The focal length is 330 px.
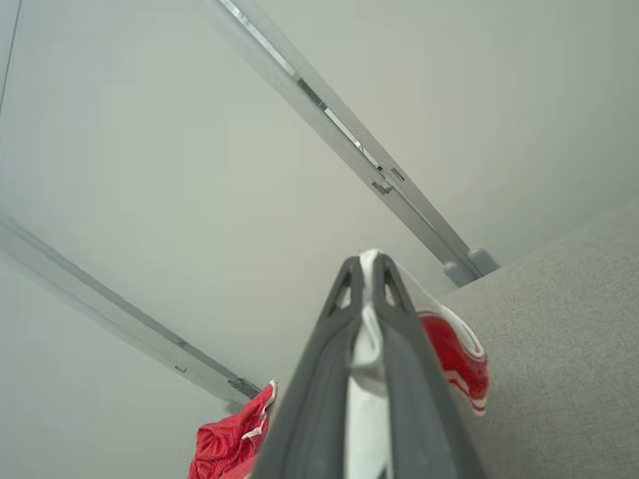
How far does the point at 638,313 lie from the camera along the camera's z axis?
0.26 metres

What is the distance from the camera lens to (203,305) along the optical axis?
3.563 feet

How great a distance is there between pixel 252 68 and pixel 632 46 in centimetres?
63.2

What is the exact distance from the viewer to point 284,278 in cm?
91.4

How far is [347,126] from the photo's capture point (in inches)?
25.35

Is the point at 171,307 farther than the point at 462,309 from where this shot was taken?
Yes

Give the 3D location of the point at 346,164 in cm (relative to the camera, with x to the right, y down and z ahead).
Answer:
(5.6, -15.6, 68.1)

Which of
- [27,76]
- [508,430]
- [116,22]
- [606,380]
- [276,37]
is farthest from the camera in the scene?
[27,76]

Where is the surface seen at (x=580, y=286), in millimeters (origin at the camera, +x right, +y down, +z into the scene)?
(286, 52, 329)

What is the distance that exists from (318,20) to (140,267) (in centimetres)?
88.5

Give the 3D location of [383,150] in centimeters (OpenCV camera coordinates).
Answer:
(12.8, -17.7, 64.2)

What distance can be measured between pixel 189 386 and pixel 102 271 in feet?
1.53

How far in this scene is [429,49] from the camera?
0.53 metres

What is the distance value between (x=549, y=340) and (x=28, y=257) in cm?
128.9

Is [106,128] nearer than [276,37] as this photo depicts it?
No

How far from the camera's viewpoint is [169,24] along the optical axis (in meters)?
0.64

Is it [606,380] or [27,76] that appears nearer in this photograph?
[606,380]

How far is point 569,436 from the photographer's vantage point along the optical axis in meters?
0.23

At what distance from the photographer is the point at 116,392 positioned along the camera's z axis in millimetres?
1074

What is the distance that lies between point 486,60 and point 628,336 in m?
0.45

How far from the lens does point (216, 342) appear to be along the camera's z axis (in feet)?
3.88

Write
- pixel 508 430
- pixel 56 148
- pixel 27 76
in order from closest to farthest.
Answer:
pixel 508 430 → pixel 27 76 → pixel 56 148

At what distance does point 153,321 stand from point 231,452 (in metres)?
0.79
